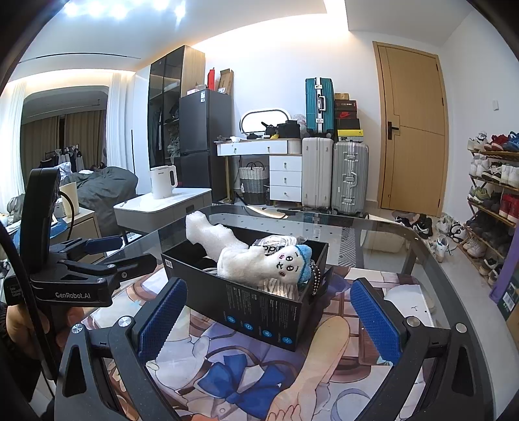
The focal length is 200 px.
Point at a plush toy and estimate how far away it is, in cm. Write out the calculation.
Position in the image: (249, 266)
Endpoints: (217, 266), (309, 264)
Apparent size = √((309 - 217)² + (266 - 264)²) = 92 px
Actual size ≈ 8.7 cm
Distance from the camera = focal length · actual size / apparent size = 200 · 8.7 / 92 = 18.9 cm
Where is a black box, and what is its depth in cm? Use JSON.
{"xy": [343, 123], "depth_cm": 169.9}
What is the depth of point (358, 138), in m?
1.679
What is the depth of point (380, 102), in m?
1.706
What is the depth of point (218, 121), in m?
2.181
